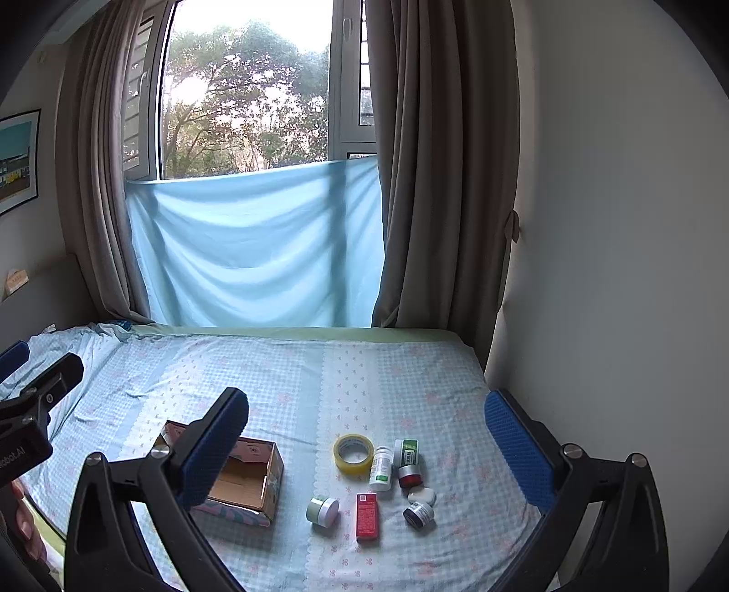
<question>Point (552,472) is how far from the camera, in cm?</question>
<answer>~6.1 cm.</answer>
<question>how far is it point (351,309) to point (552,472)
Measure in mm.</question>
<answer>~1213 mm.</answer>
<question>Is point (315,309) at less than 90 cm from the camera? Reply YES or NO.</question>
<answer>NO.</answer>
